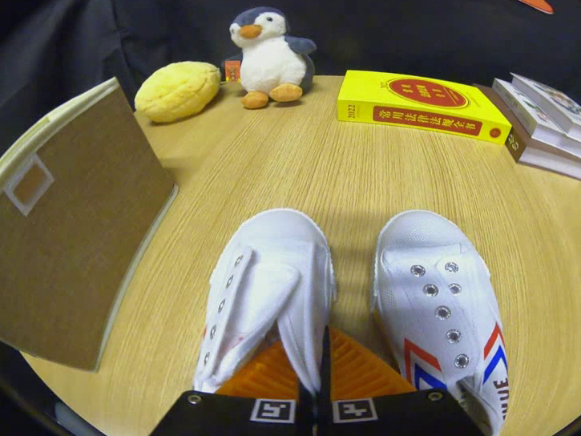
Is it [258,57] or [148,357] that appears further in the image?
[258,57]

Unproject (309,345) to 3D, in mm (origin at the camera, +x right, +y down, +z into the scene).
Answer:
(8, 67, 107)

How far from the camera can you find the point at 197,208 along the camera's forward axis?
0.27 m

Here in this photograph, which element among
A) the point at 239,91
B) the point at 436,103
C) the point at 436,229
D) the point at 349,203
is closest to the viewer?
the point at 436,229

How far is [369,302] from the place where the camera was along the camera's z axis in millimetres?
177

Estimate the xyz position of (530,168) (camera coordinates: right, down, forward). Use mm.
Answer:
(326, -82, 240)

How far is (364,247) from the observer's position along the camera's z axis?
210 millimetres

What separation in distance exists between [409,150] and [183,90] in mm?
385

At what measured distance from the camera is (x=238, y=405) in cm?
6.2

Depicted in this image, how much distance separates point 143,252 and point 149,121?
390 mm

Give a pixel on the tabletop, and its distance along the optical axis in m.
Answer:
(306, 165), 0.293 m

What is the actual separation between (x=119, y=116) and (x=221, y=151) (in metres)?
0.17

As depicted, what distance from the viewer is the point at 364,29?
432 mm

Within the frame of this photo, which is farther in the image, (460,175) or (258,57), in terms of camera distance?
(258,57)

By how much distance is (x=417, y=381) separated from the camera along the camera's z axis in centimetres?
10.1

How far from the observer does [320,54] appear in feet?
1.77

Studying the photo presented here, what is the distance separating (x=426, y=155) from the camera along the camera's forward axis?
27.8 centimetres

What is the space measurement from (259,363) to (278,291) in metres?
0.04
